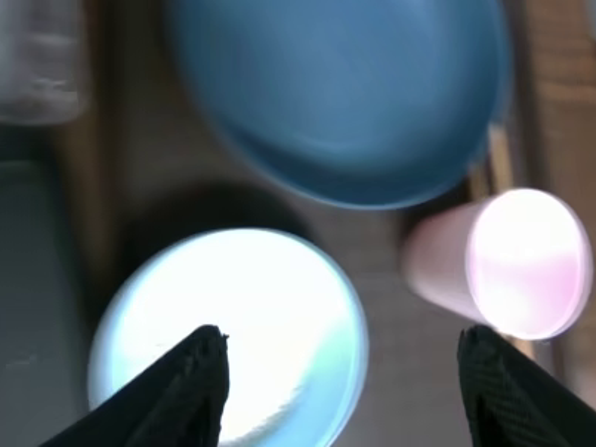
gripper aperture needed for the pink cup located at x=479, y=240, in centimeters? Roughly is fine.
10 centimeters
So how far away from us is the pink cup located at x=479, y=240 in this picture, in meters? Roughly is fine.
0.24 meters
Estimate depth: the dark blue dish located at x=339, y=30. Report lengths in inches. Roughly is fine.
12 inches
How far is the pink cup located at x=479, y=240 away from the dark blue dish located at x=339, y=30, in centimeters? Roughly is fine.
16 centimeters
